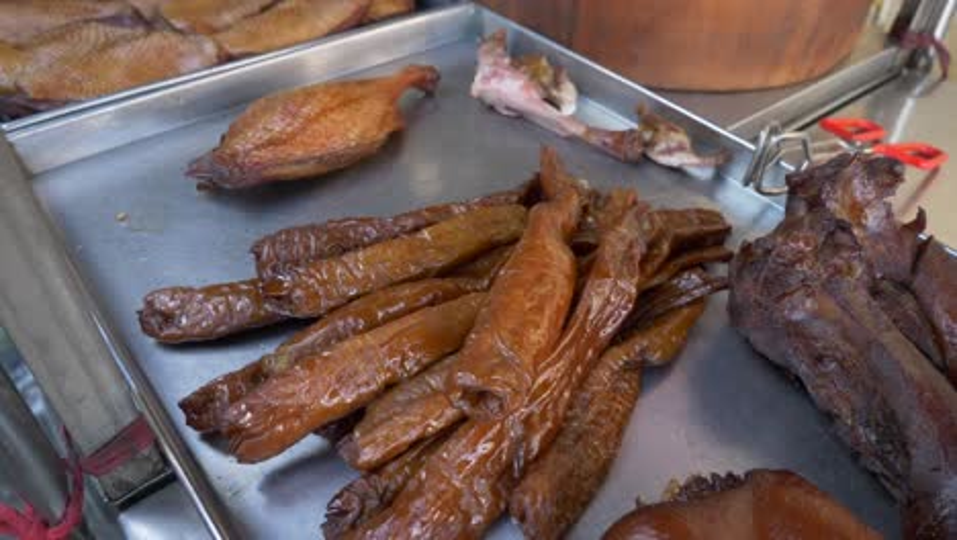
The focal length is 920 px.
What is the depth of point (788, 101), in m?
0.69
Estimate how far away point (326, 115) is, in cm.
58.5
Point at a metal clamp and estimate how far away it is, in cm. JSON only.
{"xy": [773, 154], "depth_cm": 57.5}
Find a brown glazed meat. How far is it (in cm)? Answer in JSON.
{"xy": [320, 340], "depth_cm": 44.2}
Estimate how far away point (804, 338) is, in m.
0.44
